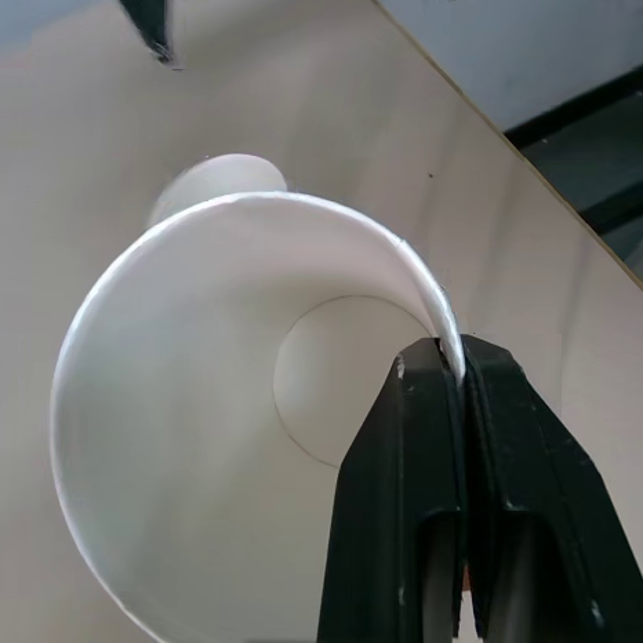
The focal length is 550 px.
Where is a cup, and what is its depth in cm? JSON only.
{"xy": [229, 349], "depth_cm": 14.0}
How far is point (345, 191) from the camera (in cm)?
35.6
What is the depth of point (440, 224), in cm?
33.1
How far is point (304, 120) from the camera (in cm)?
38.9
